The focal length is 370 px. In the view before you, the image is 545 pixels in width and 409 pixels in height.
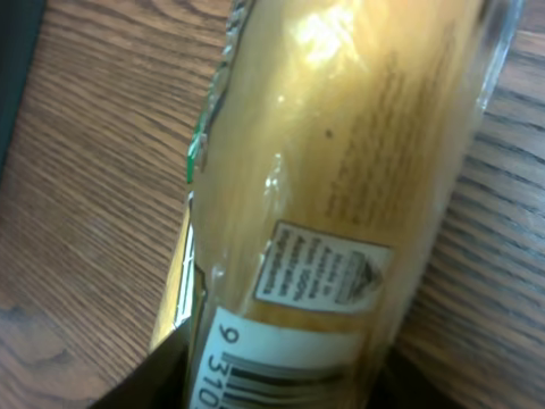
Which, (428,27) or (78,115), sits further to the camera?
(78,115)

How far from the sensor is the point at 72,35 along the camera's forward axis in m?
0.162

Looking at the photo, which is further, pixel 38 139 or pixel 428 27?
pixel 38 139

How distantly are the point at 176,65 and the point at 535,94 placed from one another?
11.4cm

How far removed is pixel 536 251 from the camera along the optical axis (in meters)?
0.088

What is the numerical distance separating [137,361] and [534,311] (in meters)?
0.132

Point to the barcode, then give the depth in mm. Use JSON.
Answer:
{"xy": [281, 381], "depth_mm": 60}

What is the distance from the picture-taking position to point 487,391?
3.62 inches

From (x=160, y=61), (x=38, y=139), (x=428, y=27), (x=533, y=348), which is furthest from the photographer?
(x=38, y=139)

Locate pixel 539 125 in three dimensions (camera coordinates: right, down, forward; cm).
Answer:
(6.5, -1.9, 8.8)

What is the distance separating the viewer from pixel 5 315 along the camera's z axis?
180 millimetres

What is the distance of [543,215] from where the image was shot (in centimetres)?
8.8

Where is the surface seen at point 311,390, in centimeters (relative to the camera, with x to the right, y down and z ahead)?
(0.7, 3.2, 6.3)

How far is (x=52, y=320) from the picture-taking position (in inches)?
6.44

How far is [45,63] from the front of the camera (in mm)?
169

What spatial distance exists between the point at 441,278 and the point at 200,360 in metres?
0.068

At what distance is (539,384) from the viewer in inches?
3.44

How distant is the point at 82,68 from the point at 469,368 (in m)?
0.179
